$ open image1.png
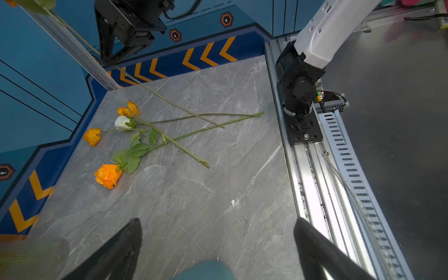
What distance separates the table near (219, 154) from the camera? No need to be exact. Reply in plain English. Estimated at 41 centimeters.
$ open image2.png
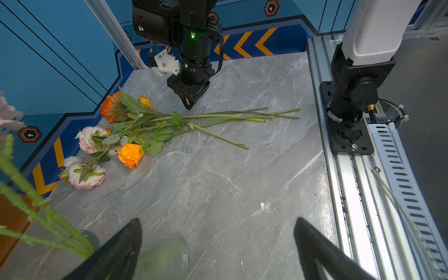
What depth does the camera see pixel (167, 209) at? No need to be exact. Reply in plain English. 35 centimeters from the camera.
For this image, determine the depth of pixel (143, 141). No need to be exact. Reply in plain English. Maybe 44 centimeters.
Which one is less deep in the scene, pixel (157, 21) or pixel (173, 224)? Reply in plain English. Pixel (157, 21), it seems.
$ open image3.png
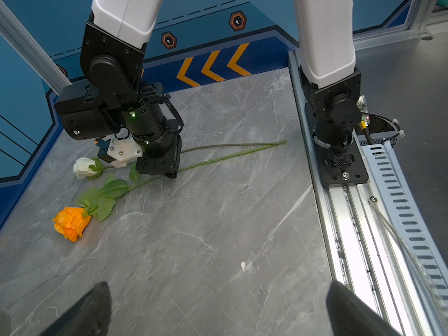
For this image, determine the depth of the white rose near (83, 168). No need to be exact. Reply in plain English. Approximately 51 centimeters.
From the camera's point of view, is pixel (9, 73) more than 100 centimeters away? Nope
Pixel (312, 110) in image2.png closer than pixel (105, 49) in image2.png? Yep
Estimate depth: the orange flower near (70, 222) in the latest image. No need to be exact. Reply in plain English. 44 centimeters, roughly.
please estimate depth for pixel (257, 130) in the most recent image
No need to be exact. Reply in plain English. About 49 centimeters from the camera.
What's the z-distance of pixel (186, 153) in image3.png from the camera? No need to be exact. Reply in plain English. It's about 51 centimeters away.
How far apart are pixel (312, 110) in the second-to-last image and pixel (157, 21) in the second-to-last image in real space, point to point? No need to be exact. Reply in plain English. Somewhere around 38 centimeters.
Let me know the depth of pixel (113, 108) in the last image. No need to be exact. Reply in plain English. The depth is 27 centimeters.
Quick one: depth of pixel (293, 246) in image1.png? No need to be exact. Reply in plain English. About 28 centimeters from the camera.
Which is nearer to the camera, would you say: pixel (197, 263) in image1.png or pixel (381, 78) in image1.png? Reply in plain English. That would be pixel (197, 263) in image1.png.
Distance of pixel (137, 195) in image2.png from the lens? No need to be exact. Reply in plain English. The camera is 39 centimeters from pixel (137, 195) in image2.png.
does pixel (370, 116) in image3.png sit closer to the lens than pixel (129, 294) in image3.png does Nope
